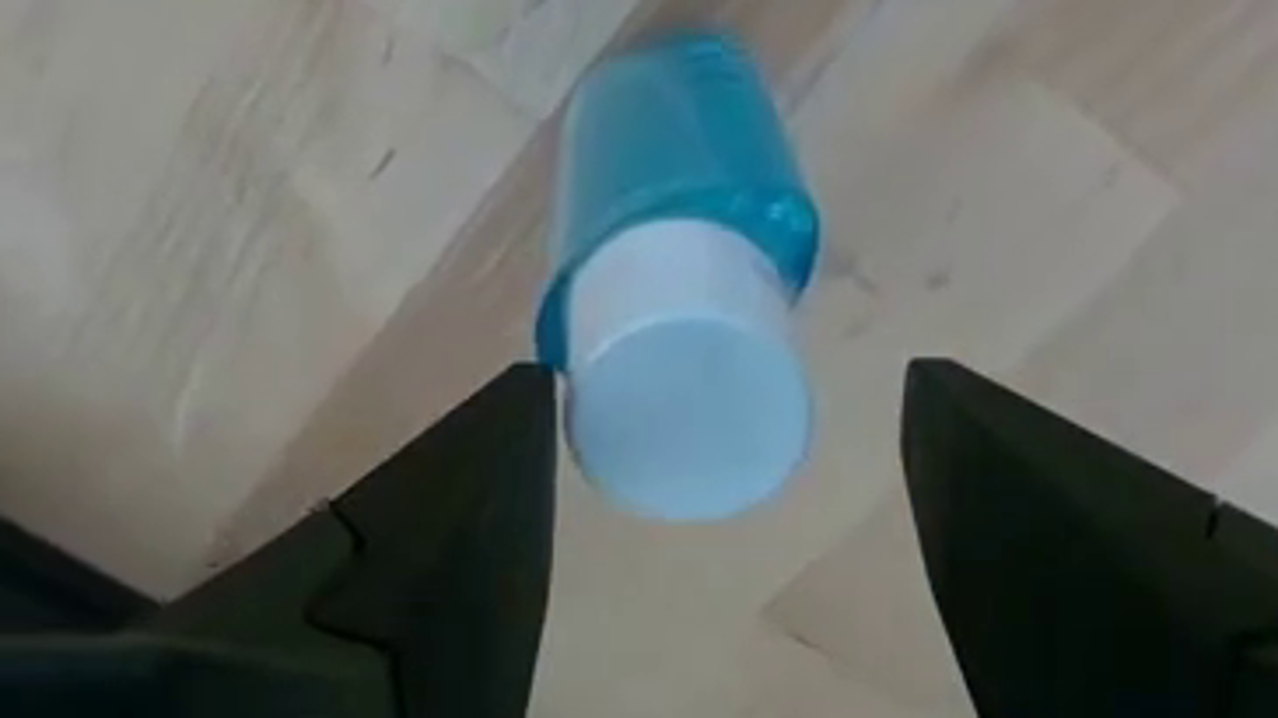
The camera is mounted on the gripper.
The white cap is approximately 0.02 m in width.
